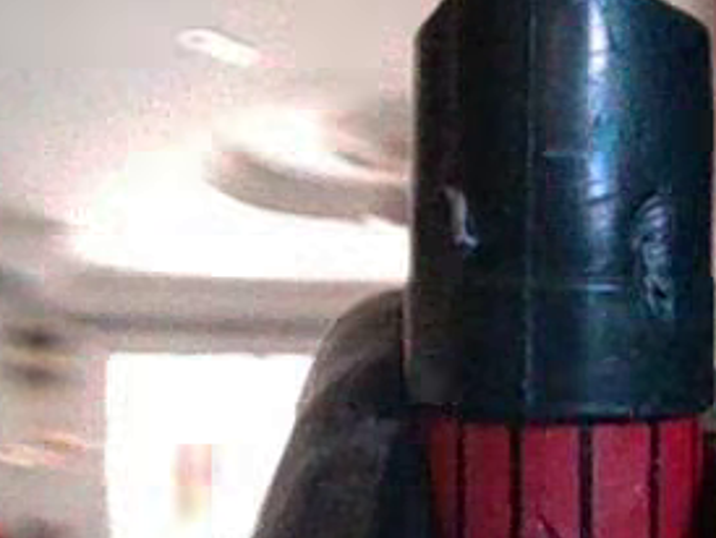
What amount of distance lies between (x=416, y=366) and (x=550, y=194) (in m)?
0.016

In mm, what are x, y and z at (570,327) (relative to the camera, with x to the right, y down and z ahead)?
(14, 4, 70)

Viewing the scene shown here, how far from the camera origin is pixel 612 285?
0.070m

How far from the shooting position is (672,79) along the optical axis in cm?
7.2

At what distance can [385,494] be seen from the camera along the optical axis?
2.71 inches

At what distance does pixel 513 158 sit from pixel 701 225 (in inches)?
0.58

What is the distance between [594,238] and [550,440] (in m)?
0.014

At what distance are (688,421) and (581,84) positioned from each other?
0.96 inches

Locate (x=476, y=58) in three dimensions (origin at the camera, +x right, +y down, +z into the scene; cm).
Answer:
(0.8, -1.4, 7.2)

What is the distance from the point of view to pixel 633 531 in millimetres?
69

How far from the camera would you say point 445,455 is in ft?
0.240

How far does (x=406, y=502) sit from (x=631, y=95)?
3.1 centimetres

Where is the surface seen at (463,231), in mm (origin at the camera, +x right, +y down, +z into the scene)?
(7, -3, 72)

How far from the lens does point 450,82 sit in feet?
0.238

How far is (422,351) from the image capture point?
0.246ft

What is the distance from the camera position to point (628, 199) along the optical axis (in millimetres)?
70

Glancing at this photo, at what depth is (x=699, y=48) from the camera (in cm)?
7.4
